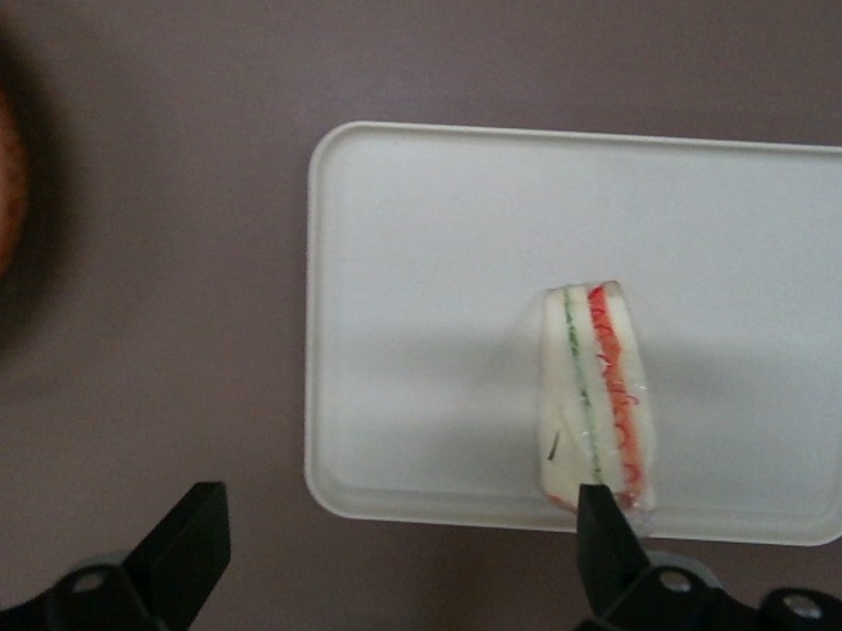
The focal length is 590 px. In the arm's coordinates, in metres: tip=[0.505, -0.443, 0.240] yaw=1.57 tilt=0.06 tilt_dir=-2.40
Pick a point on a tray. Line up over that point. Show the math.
Tray: pixel (419, 309)
Spot straight below the gripper: (445, 335)
Gap right in the image ≈ -0.017 m
Gap up in the image ≈ 0.018 m
Image right, in the arm's axes = (cos(yaw), sin(yaw)) = (cos(1.57), sin(1.57)) = (0.001, 1.000)
Image up, in the arm's axes = (-sin(yaw), cos(yaw)) = (-1.000, 0.001)
Move = gap right × image right + gap up × image up = -0.017 × (0.001, 1.000) + 0.018 × (-1.000, 0.001) = (-0.018, -0.017) m
New position = tip + move = (0.505, -0.443) + (-0.018, -0.017) = (0.487, -0.460) m
Distance to move = √((-0.018)² + (-0.017)²) = 0.025 m
Lined up before the move (within 0.02 m)? 0.025 ≥ 0.02, so no
